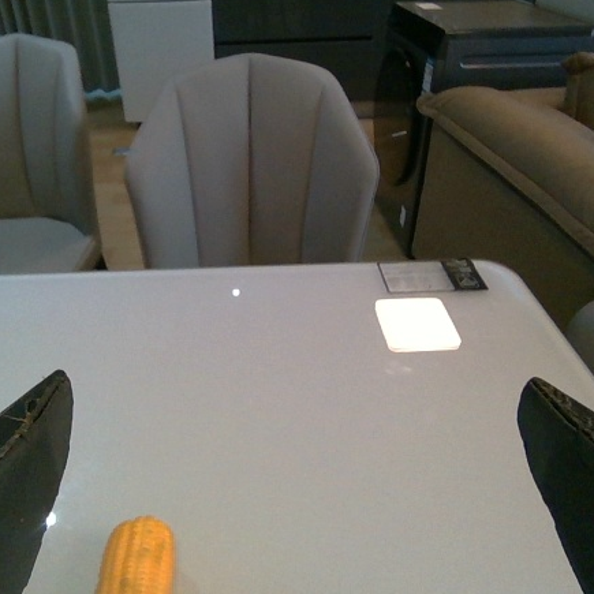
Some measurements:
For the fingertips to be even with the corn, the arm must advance 143 millimeters.
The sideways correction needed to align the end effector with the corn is 83 millimeters left.
